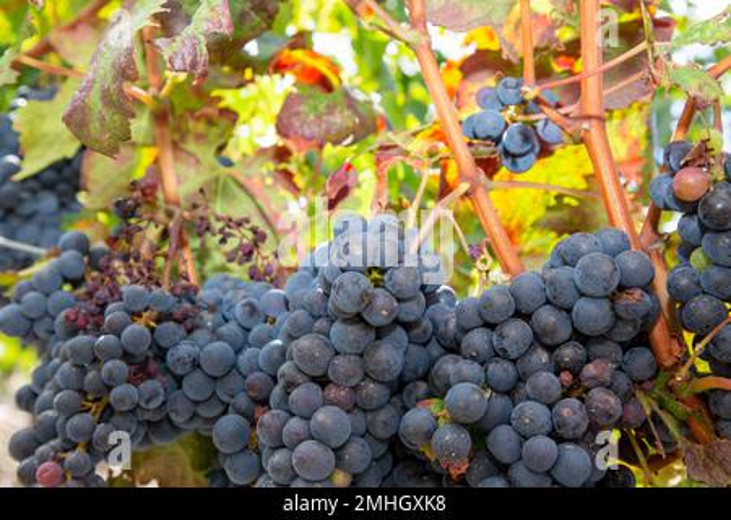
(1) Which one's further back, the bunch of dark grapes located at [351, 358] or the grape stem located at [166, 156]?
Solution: I'd go with the grape stem.
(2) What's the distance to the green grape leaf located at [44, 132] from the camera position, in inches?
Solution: Looks like 26 in.
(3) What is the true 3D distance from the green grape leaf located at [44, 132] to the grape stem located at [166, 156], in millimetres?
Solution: About 72 mm apart.
